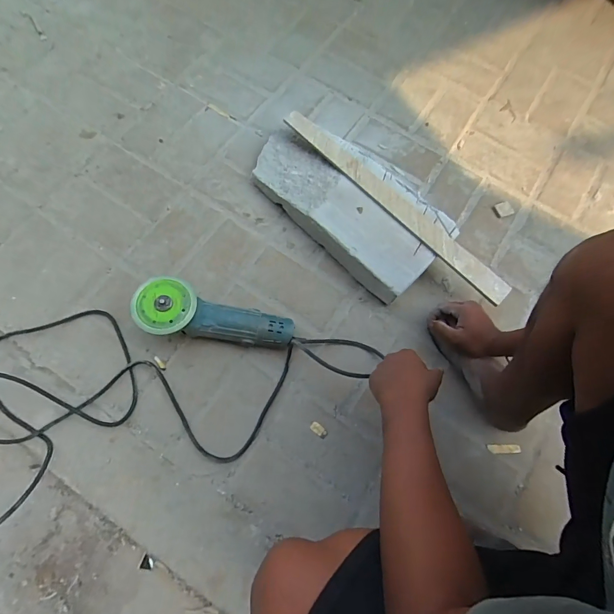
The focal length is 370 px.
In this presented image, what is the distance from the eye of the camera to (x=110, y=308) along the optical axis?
0.713 meters

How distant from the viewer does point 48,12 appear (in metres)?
1.006

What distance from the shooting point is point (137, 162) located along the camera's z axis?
82.6 centimetres

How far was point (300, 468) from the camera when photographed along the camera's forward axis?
646 mm

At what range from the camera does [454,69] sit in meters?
0.946

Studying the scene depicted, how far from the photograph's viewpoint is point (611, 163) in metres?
0.863

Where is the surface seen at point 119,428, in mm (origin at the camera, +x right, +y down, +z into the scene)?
(-325, 212, 644)

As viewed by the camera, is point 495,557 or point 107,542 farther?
point 107,542

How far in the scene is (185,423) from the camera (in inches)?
25.77

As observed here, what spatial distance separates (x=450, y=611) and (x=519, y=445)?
50.3 cm

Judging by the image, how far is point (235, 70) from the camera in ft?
2.984

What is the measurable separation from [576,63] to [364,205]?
73.0 centimetres

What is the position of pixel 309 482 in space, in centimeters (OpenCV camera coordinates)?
(0.4, 30.1, 63.8)

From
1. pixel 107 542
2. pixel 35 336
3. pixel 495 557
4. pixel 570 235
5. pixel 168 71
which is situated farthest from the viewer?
pixel 168 71

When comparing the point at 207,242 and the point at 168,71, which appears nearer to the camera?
the point at 207,242

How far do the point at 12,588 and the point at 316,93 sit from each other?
109.3 cm

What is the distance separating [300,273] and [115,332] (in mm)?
368

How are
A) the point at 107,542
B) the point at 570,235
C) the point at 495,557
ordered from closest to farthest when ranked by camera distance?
the point at 495,557 → the point at 107,542 → the point at 570,235

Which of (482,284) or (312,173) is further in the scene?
(312,173)

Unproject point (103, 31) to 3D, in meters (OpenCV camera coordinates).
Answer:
(-0.550, -0.746, 1.005)

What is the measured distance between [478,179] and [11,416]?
103.6 centimetres

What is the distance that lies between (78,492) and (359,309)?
1.917 feet

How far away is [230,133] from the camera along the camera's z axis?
0.872 metres
